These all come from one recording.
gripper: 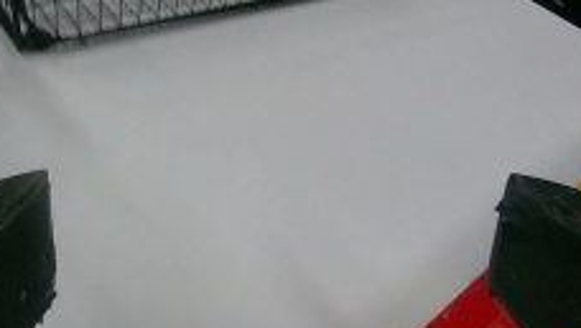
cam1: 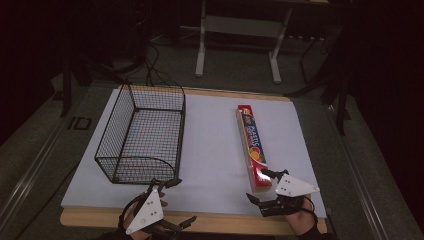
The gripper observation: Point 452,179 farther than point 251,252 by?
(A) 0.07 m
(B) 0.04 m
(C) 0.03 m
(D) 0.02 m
(A)
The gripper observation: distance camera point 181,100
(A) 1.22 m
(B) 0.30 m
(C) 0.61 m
(B)
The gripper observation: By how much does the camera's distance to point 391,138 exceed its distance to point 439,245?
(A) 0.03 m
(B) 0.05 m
(B)
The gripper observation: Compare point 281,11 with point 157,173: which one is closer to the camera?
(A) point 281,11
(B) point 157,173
(B)
